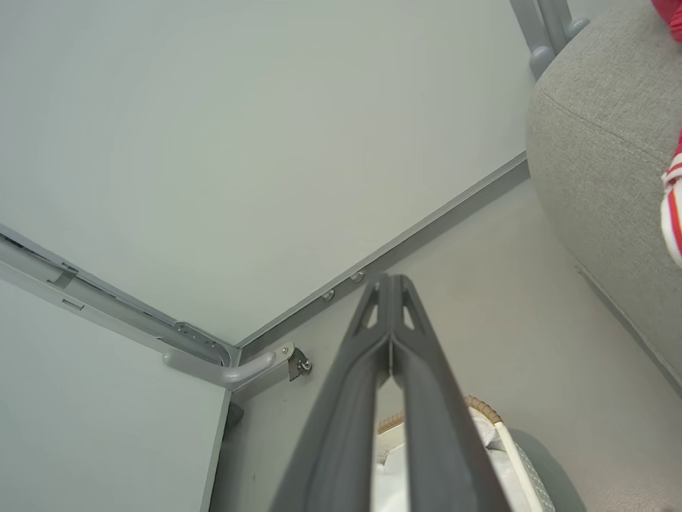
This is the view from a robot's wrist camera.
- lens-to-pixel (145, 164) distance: 64.3 cm
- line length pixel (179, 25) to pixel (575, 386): 74.4 cm
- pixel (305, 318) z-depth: 97.3 cm
